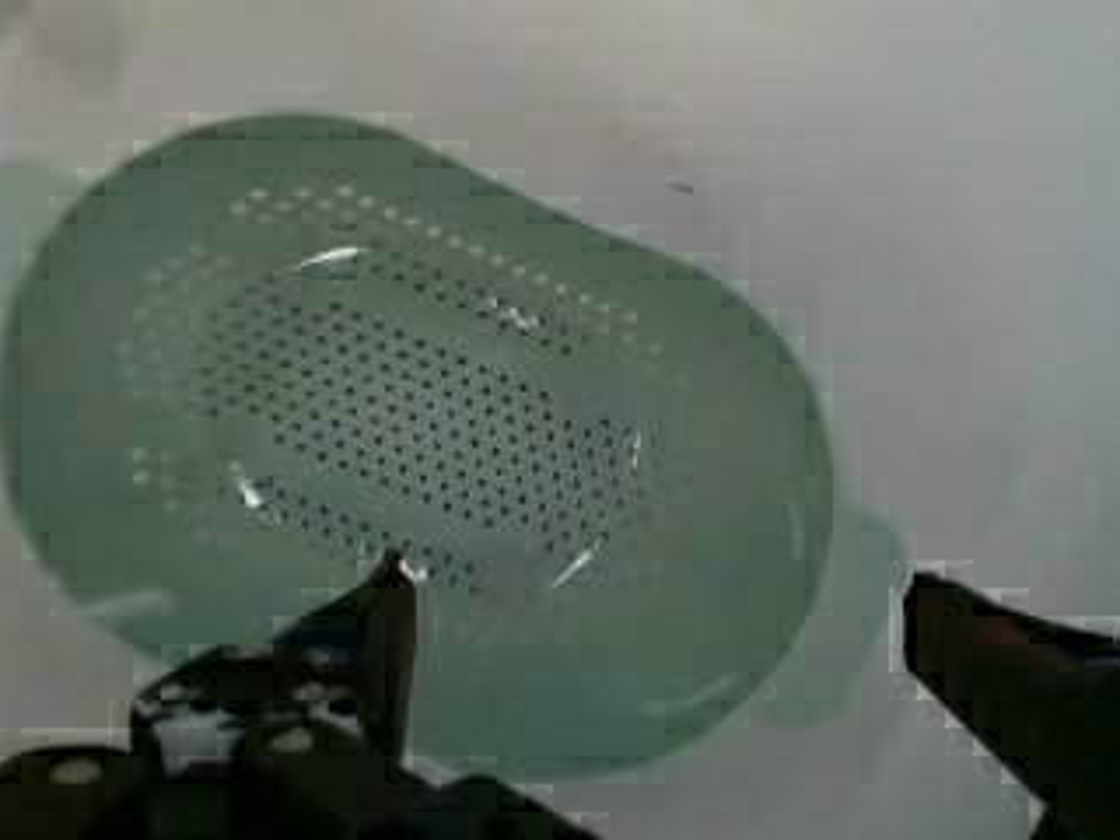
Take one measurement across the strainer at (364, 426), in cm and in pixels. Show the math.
True size ≈ 20.0 cm
Edges: (12, 301), (817, 587)
Apparent size = sqrt((817 - 12)^2 + (587 - 301)^2) = 854 px
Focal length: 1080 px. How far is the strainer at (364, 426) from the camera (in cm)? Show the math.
Depth = focal length * true size / apparent size = 1080 * 20.0 / 854 = 25.3 cm
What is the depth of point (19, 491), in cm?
24.8
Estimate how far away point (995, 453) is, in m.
0.25
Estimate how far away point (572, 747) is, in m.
0.26
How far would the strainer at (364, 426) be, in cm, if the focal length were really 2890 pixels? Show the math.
Depth = focal length * true size / apparent size = 2890 * 20.0 / 854 = 67.7 cm
